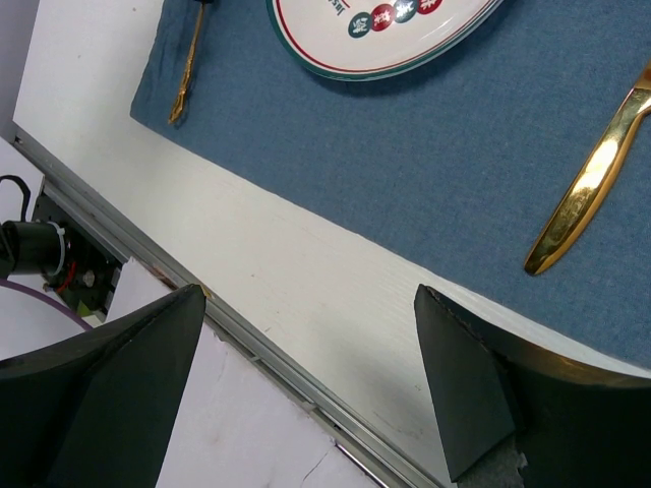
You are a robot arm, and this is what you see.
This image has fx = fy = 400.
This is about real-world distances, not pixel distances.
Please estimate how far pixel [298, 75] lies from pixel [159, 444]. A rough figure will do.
28 centimetres

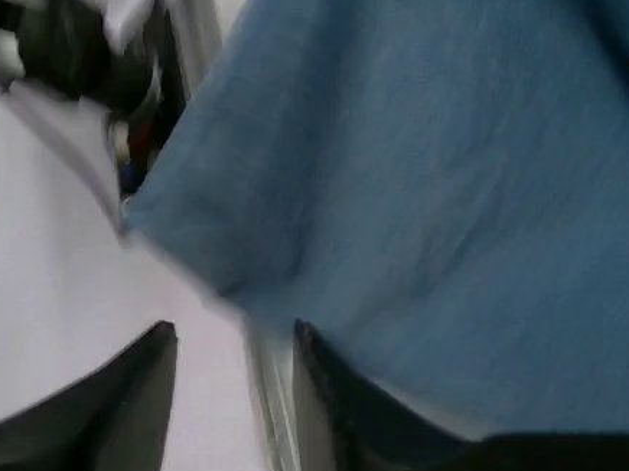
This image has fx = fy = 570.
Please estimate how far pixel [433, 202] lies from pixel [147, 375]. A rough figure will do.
22 centimetres

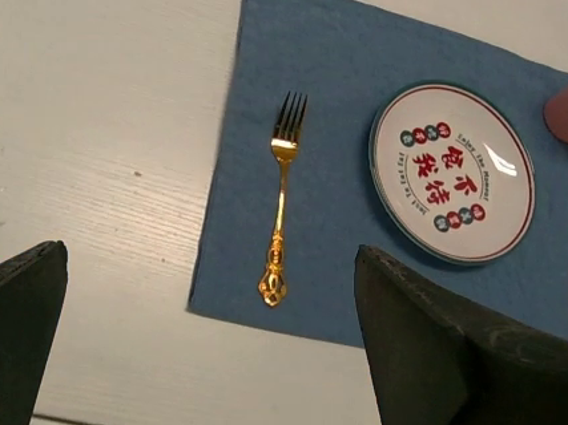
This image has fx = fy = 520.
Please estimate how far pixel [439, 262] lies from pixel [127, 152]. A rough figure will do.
32 centimetres

